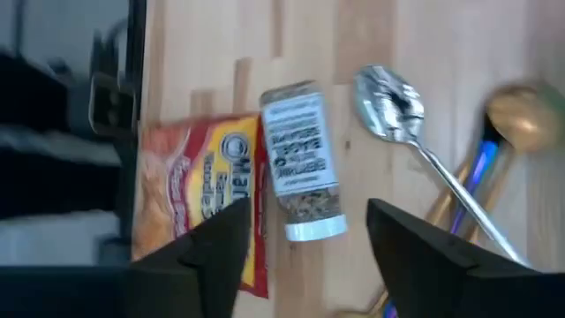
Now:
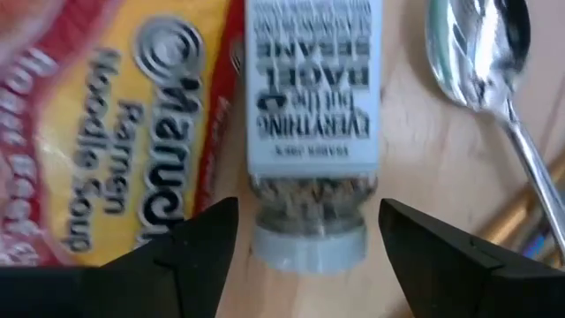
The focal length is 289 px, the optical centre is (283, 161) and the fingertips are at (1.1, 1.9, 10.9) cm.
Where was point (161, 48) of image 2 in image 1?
[231, 146]
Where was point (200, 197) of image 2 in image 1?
[257, 214]
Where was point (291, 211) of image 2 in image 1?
[299, 210]
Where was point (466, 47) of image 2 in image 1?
[379, 112]
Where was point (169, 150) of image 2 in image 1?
[239, 192]
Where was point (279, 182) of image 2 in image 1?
[291, 199]
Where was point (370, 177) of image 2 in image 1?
[330, 189]
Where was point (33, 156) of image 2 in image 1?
[184, 203]
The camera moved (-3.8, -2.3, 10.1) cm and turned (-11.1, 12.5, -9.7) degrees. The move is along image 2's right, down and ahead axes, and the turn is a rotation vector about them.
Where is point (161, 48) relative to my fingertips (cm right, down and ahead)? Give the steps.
In image 1: (231, 146)
Lens distortion: small, but there's too little parallax to triangulate reliably
Estimated depth ≈ 9.7 cm
Right of the camera = (x - centre x) × depth / focal length = (161 - 283) × 9.7 / 289 = -4.1 cm
Down from the camera = (y - centre y) × depth / focal length = (48 - 161) × 9.7 / 289 = -3.8 cm
Offset = (right, down, depth) - fingertips = (-4.1, -3.8, 9.7) - (1.1, 1.9, 10.9) = (-5.2, -5.7, -1.2) cm
Between the fingers? no
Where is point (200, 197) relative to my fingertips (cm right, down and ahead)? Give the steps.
In image 1: (257, 214)
Lens distortion: small
Without the rotation = (257, 214) rotated by (11.1, -12.5, 9.7) degrees = (188, 148)
Shift in y = 148 - 197 = -49 px
Pixels from centre = 148 - 161 = -13 px
Depth = (focal length × move down - pixels from centre × move ahead) / shift = (289 × (-2.3) - (-13) × 10.1) / (-49) = (-664.7 - (-131.3)) / (-49) = -533.4 / (-49) = 10.9 cm
Right of the camera = (x - centre x) × depth / focal length = (200 - 283) × 10.9 / 289 = -3.1 cm
Down from the camera = (y - centre y) × depth / focal length = (197 - 161) × 10.9 / 289 = 1.4 cm
Offset = (right, down, depth) - fingertips = (-3.1, 1.4, 10.9) - (1.1, 1.9, 10.9) = (-4.2, -0.5, 0.0) cm
Between the fingers? maybe
